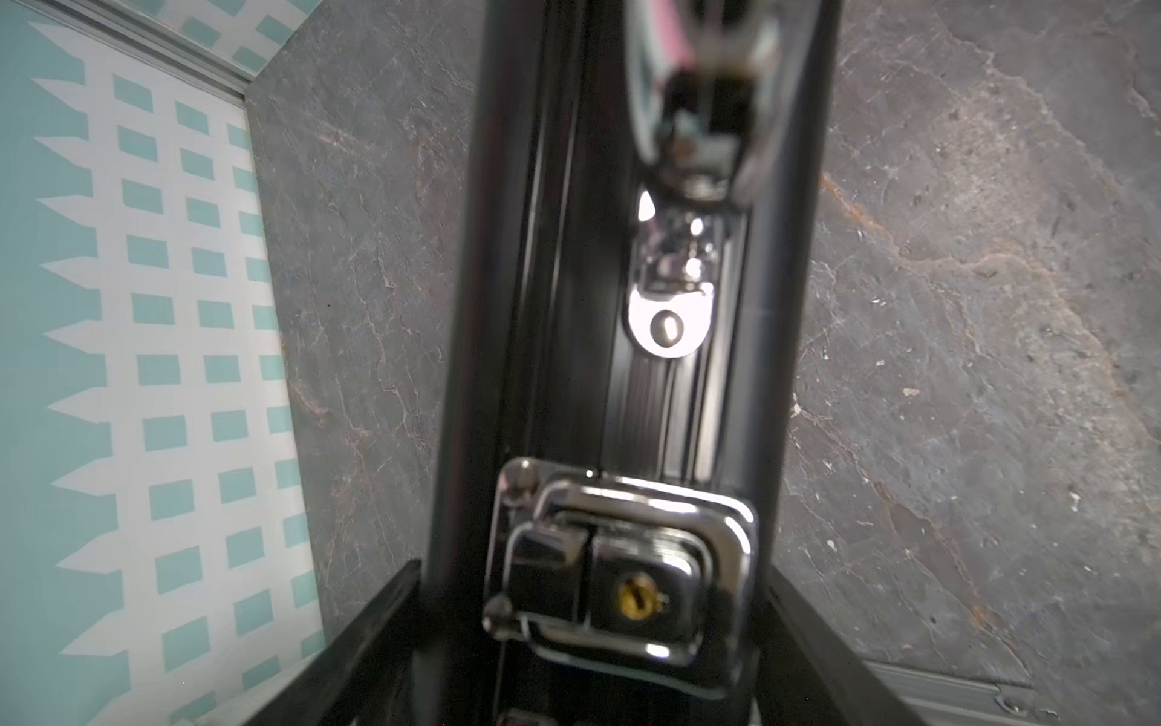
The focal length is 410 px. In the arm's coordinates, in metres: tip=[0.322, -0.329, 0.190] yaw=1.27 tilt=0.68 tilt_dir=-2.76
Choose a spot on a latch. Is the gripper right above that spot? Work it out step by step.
Latch: at (618, 565)
Going straight down, the gripper lands at: (587, 581)
Offset right in the image ≈ 0.019 m
Offset up in the image ≈ 0.017 m
Image right, in the arm's axes = (cos(yaw), sin(yaw)) = (cos(1.27), sin(1.27)) = (0.296, 0.955)
Image up, in the arm's axes = (-sin(yaw), cos(yaw)) = (-0.955, 0.296)
Move = offset right * image right + offset up * image up = 0.019 * (0.296, 0.955) + 0.017 * (-0.955, 0.296) = (-0.011, 0.023) m
New position = tip + move = (0.322, -0.329) + (-0.011, 0.023) = (0.311, -0.306) m
Length of the move = sqrt((-0.011)^2 + 0.023^2) = 0.025 m
Lined up (within 0.02 m)? 0.025 >= 0.02, so no
